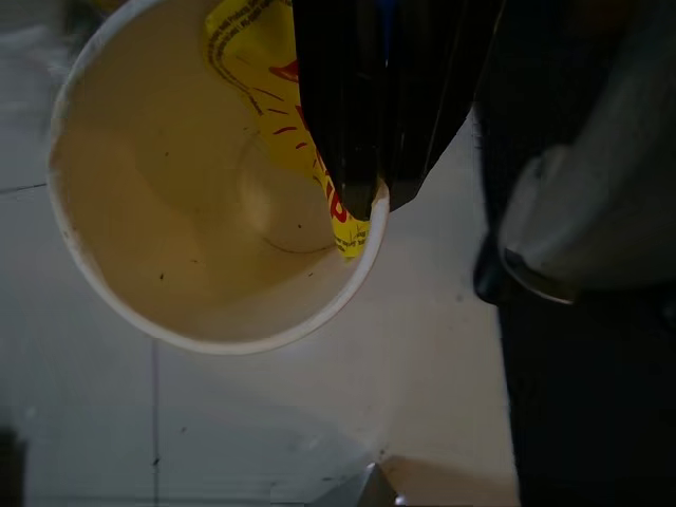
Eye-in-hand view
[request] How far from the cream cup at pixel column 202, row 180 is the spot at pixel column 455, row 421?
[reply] About 55.1 cm
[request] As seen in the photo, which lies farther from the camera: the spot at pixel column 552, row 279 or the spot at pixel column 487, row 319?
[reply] The spot at pixel column 487, row 319
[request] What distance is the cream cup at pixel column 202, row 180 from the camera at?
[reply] About 15.4 cm
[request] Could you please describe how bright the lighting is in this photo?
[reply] The lighting is quite dim, leaving much of the scene in shadow.
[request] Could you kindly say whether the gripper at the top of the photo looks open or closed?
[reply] It looks closed, or nearly so.
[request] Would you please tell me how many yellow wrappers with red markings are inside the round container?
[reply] There is one yellow wrapper inside it.
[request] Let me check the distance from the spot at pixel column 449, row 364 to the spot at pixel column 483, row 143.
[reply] About 32.7 cm
